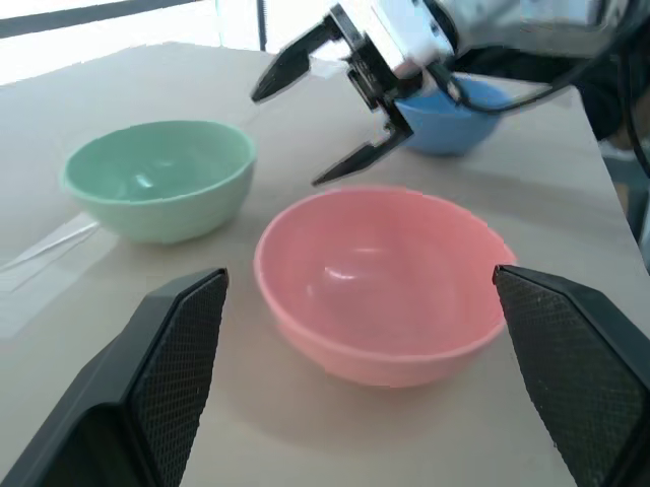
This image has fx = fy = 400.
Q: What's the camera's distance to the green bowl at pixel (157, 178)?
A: It's roughly 34.8cm from the lens.
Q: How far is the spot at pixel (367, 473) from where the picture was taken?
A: Its depth is about 18.3cm.
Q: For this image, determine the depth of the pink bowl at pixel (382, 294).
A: Roughly 26.7cm from the viewpoint.
